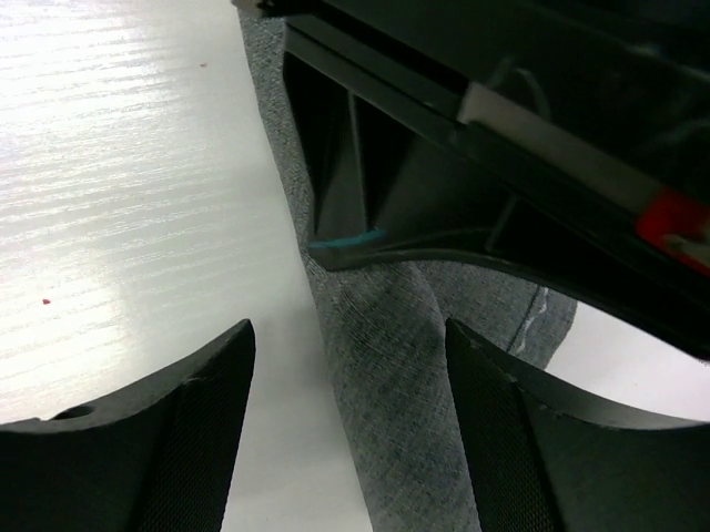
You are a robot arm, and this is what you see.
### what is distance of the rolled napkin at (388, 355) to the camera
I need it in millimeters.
145 mm

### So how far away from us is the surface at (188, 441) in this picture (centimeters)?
8.8 cm

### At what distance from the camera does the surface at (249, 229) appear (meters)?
0.162 m

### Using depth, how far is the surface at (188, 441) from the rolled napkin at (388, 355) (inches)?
2.9 in

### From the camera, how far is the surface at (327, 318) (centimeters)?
15.5 cm

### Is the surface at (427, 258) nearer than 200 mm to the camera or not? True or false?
true

